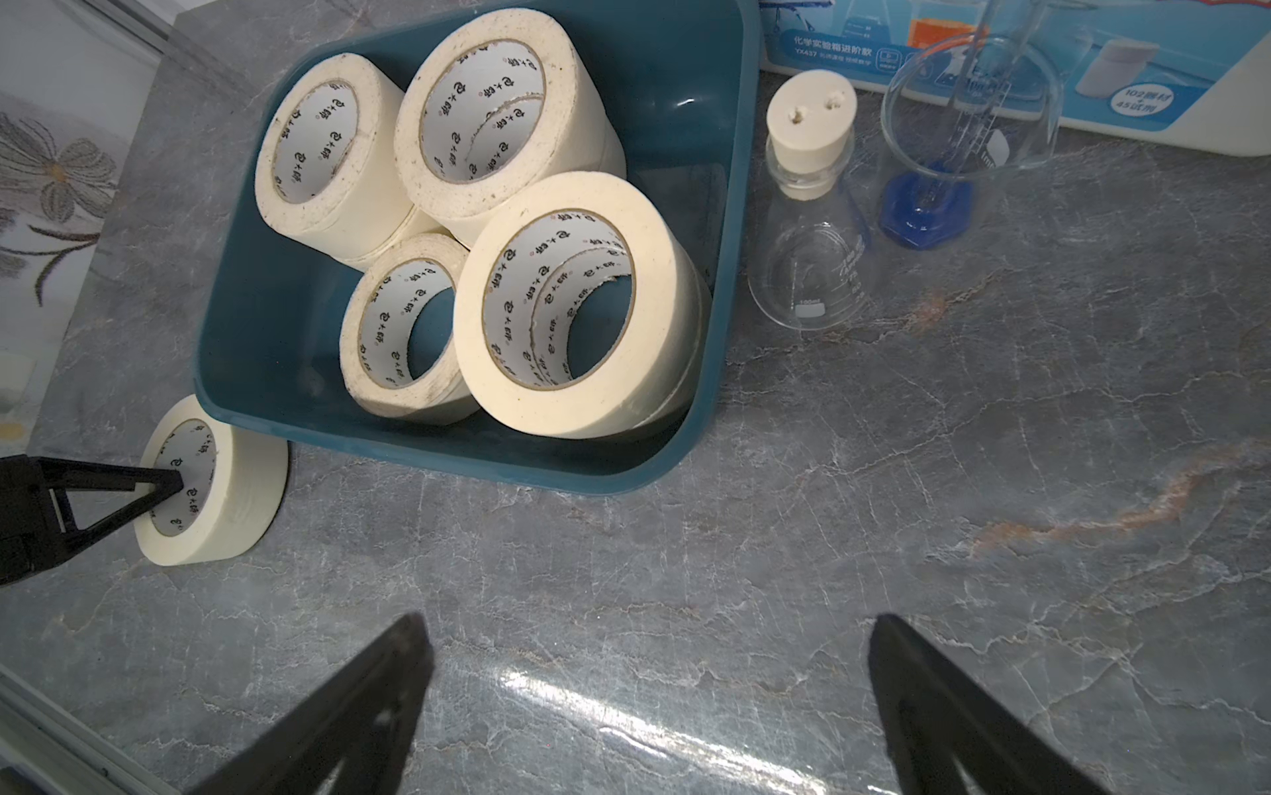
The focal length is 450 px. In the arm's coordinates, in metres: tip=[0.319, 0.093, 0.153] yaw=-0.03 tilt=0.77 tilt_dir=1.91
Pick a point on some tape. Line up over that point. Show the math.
Tape: pixel (417, 269)
Where the gripper would land: (742, 564)
Error right in the image ≈ -0.206 m
Error up in the image ≈ 0.171 m
Image right, in the arm's axes = (cos(yaw), sin(yaw)) = (cos(-0.03), sin(-0.03)) = (1.000, -0.030)
Image up, in the arm's axes = (-sin(yaw), cos(yaw)) = (0.030, 1.000)
Move = error right * image right + error up * image up = -0.206 * (1.000, -0.030) + 0.171 * (0.030, 1.000) = (-0.201, 0.177) m
New position = tip + move = (0.319, 0.093) + (-0.201, 0.177) = (0.118, 0.270) m
Distance to move = sqrt((-0.201)^2 + 0.177^2) = 0.268 m
Lined up before the move (within 0.02 m)? 0.268 >= 0.02, so no
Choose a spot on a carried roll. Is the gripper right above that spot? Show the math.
Carried roll: pixel (500, 120)
Where the gripper would land: (742, 564)
Error right in the image ≈ -0.138 m
Error up in the image ≈ 0.253 m
Image right, in the arm's axes = (cos(yaw), sin(yaw)) = (cos(-0.03), sin(-0.03)) = (1.000, -0.030)
Image up, in the arm's axes = (-sin(yaw), cos(yaw)) = (0.030, 1.000)
Move = error right * image right + error up * image up = -0.138 * (1.000, -0.030) + 0.253 * (0.030, 1.000) = (-0.130, 0.257) m
New position = tip + move = (0.319, 0.093) + (-0.130, 0.257) = (0.189, 0.350) m
Distance to move = sqrt((-0.130)^2 + 0.257^2) = 0.288 m
Lined up (within 0.02 m)? 0.288 >= 0.02, so no
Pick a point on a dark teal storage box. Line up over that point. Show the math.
Dark teal storage box: pixel (668, 53)
Where the gripper would land: (742, 564)
Error right in the image ≈ -0.025 m
Error up in the image ≈ 0.265 m
Image right, in the arm's axes = (cos(yaw), sin(yaw)) = (cos(-0.03), sin(-0.03)) = (1.000, -0.030)
Image up, in the arm's axes = (-sin(yaw), cos(yaw)) = (0.030, 1.000)
Move = error right * image right + error up * image up = -0.025 * (1.000, -0.030) + 0.265 * (0.030, 1.000) = (-0.017, 0.266) m
New position = tip + move = (0.319, 0.093) + (-0.017, 0.266) = (0.302, 0.359) m
Distance to move = sqrt((-0.017)^2 + 0.266^2) = 0.267 m
Lined up before the move (within 0.02 m)? 0.267 >= 0.02, so no
